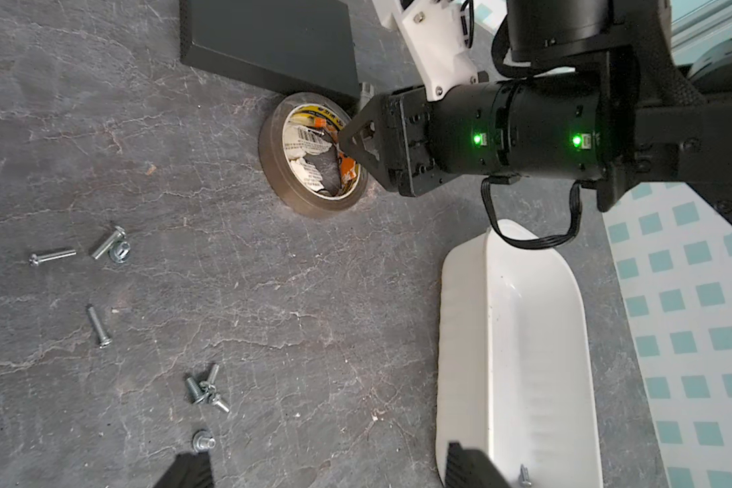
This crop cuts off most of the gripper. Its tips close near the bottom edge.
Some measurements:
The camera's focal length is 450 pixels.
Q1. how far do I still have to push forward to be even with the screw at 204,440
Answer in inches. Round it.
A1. Something like 5in.

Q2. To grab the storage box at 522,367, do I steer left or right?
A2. Going by the photo, right.

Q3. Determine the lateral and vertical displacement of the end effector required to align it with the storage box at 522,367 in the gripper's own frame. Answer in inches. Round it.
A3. Shift 8in to the right and 10in down.

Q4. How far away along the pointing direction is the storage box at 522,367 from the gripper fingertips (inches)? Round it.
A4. 12in more.

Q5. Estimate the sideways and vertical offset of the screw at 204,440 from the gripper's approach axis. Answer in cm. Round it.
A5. Move 7cm to the left and 14cm down.

